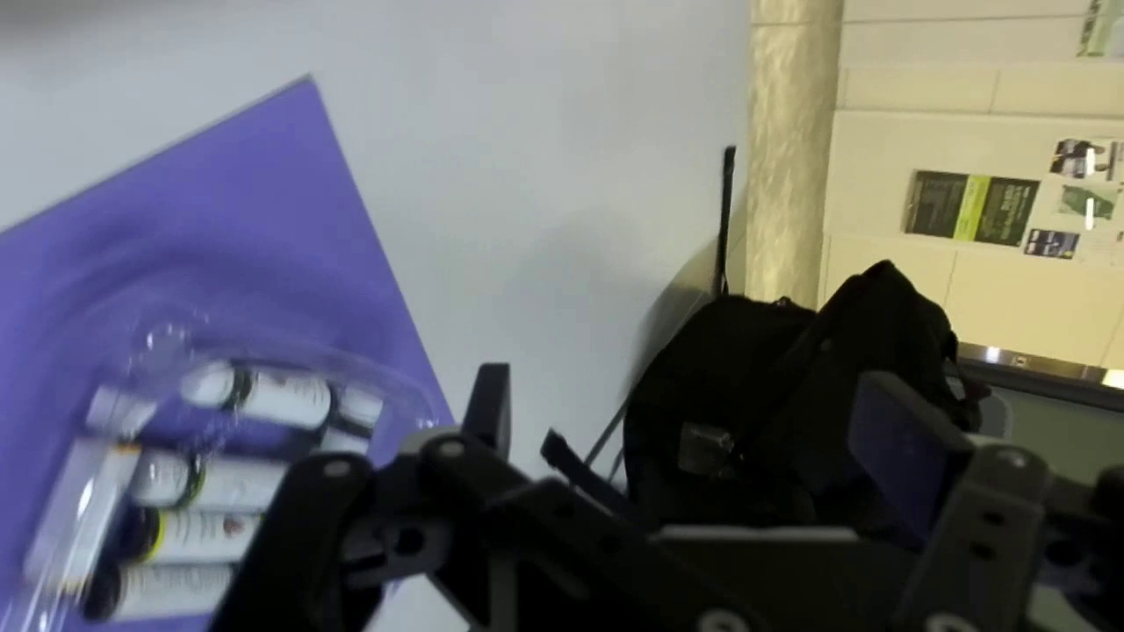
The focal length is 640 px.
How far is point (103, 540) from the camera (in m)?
0.270
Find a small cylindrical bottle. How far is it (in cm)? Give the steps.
Position in the image: (169, 536)
Edge pixels: (188, 563), (192, 510)
Size in pixels = √((192 − 188)² + (563 − 510)²) = 53 px
Physical size ≈ 2.5 cm
Distance = focal length × physical size ÷ size in pixels = 640 × 2.5 ÷ 53 = 30.2 cm
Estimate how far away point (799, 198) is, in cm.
451.9
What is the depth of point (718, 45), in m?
0.784
